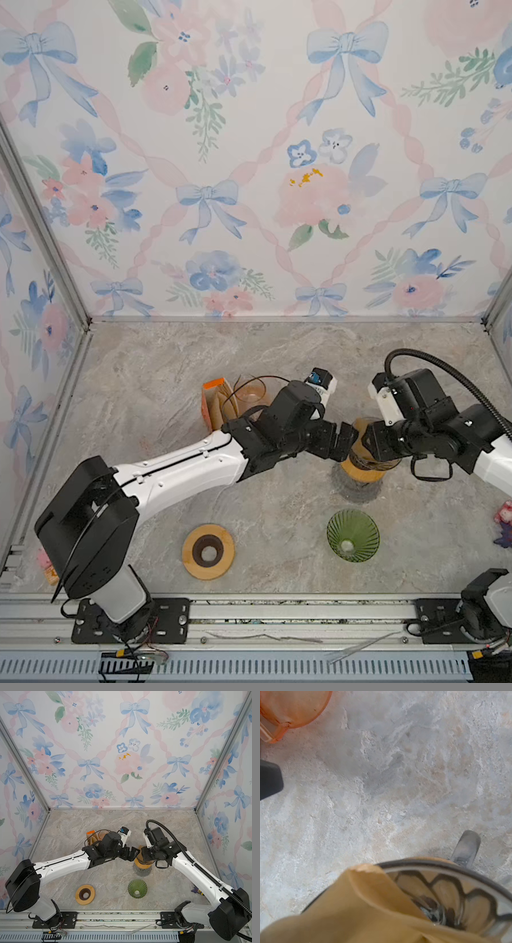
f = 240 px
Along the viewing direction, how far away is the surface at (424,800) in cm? 26.1 centimetres
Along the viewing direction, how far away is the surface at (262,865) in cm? 31.3 centimetres
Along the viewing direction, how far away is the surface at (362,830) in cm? 27.9 centimetres
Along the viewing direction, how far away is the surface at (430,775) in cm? 26.3 centimetres
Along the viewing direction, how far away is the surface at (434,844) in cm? 25.1 centimetres
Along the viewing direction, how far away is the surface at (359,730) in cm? 29.7 centimetres
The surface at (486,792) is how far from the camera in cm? 24.2 centimetres
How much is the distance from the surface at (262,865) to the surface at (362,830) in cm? 13.3 centimetres
